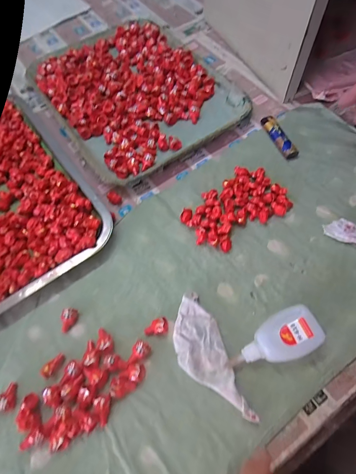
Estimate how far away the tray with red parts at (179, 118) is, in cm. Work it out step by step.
Opposite edges: (83, 159), (222, 75)
Physical size: about 26.4 cm
Size in the image = sqrt((222 - 83)^2 + (159 - 75)^2) = 162 px
Focal length: about 290 px
Distance from the camera = focal length * physical size / size in the image = 290 * 26.4 / 162 = 47.3 cm
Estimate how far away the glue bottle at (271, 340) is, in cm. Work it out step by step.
Opposite edges: (232, 366), (317, 320)
Physical size: about 9.7 cm
Size in the image = sqrt((317 - 232)^2 + (366 - 320)^2) = 97 px
Distance from the camera = focal length * physical size / size in the image = 290 * 9.7 / 97 = 29.0 cm
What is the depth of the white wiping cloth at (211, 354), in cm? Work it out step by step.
Opposite edges: (195, 295), (251, 422)
Physical size: about 14.4 cm
Size in the image = sqrt((251 - 195)^2 + (422 - 295)^2) = 139 px
Distance from the camera = focal length * physical size / size in the image = 290 * 14.4 / 139 = 30.0 cm
